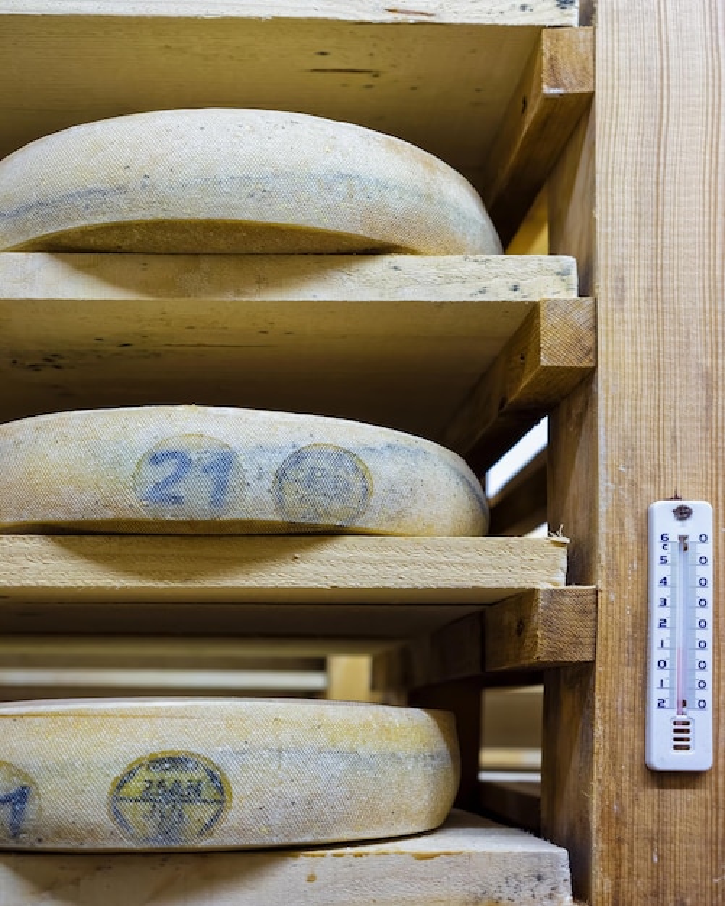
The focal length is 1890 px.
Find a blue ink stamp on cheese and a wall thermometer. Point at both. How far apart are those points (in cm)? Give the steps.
Blue ink stamp on cheese: pixel (170, 799), depth: about 134.8 cm
Wall thermometer: pixel (680, 636), depth: about 140.7 cm
Gap across the image: about 39.1 cm
Depth gap = 140.7 - 134.8 = 5.9 cm
Straight-line distance = sqrt(gap across the image^2 + depth gap^2) = sqrt(39.1^2 + 5.9^2) = 39.5 cm
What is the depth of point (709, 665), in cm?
140.3
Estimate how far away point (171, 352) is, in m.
1.60
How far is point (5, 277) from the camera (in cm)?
146.5
